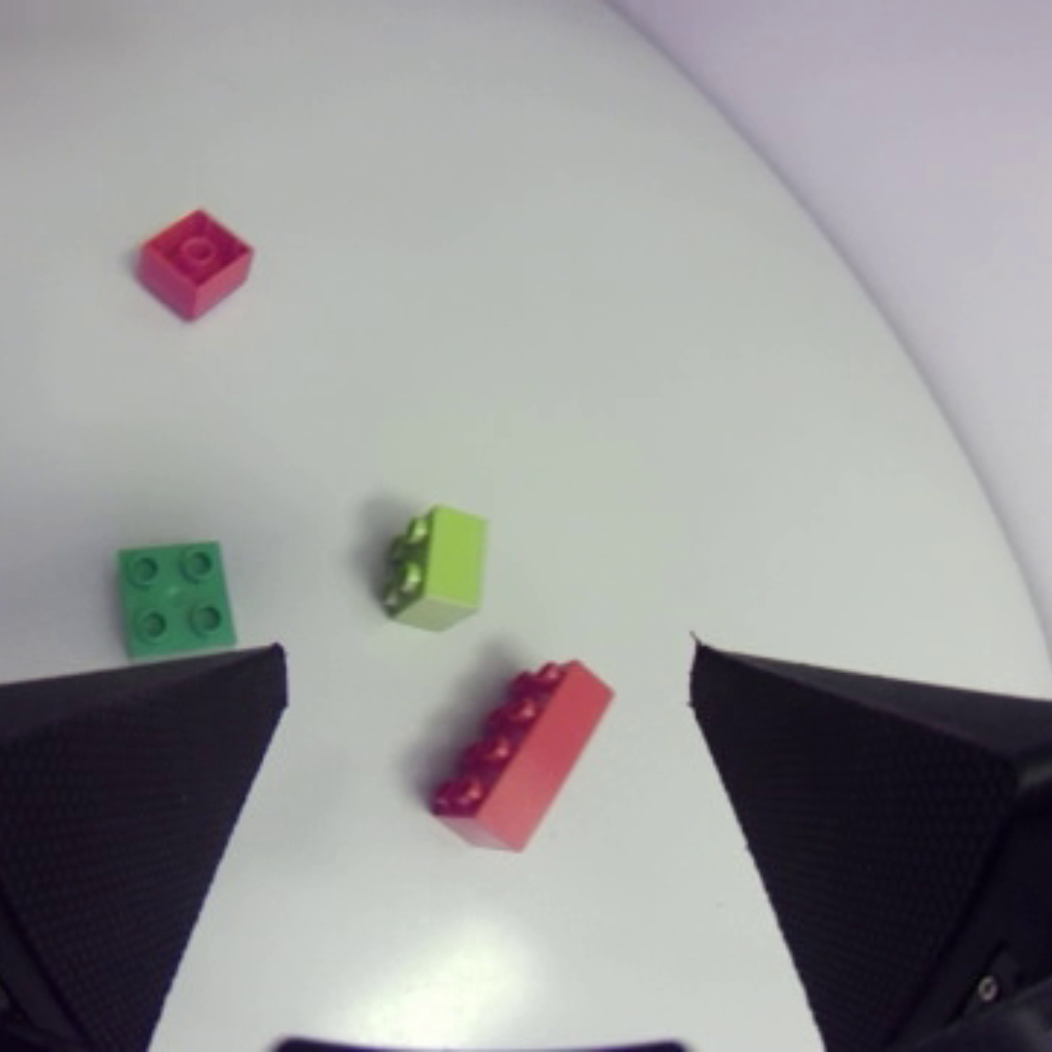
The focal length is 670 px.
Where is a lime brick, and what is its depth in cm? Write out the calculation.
Position in the image: (428, 597)
Endpoints: (388, 564), (482, 571)
Span in pixels = sqrt((482 - 388)^2 + (571 - 564)^2) = 94 px
True span: about 2.9 cm
Depth = focal length * true span / span in pixels = 670 * 2.9 / 94 = 20.7 cm
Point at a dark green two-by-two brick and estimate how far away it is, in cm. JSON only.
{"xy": [176, 600], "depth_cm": 16.6}
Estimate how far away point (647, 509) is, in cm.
29.5
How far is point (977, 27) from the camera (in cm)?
38.3
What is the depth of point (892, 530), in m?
0.41
